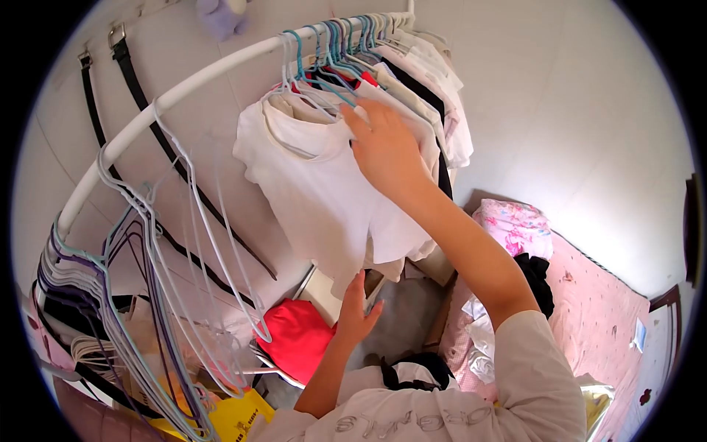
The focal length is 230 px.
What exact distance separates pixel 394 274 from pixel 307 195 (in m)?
0.311

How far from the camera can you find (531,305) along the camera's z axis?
0.223 meters

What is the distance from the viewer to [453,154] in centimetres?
56.4

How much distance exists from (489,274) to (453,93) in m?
0.459

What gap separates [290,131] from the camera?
1.194 ft

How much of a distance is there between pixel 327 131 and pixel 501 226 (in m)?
0.900

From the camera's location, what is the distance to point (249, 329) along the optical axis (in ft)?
2.845

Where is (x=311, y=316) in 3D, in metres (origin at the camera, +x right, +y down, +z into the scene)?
(-0.198, 0.386, 0.952)

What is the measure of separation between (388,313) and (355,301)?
38.71 inches

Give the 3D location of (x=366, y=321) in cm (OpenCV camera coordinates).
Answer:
(2.1, 16.6, 38.9)

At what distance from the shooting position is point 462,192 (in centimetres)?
117.1

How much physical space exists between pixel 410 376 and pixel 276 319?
677 mm

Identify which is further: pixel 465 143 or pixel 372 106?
pixel 465 143

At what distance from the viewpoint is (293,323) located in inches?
34.93

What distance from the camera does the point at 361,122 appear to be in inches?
9.41

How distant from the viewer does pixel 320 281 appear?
3.757 ft

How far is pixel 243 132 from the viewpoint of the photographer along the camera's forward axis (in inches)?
17.15

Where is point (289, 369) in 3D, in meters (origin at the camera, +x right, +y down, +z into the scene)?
(-0.268, 0.559, 0.759)

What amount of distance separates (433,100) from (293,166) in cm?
33.1
